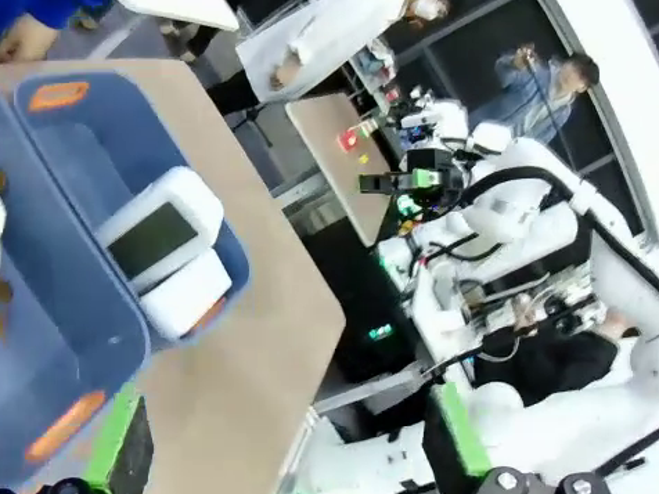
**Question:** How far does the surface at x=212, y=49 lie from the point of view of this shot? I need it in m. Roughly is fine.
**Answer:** 3.39 m

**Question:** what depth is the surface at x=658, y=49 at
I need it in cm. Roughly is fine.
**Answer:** 332 cm

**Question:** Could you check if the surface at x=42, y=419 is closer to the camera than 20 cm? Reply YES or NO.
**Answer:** NO

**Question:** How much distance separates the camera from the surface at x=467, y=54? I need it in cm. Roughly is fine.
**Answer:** 413 cm

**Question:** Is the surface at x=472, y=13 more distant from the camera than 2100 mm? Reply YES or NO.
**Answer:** YES

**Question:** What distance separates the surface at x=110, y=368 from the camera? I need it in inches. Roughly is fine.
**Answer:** 14 in

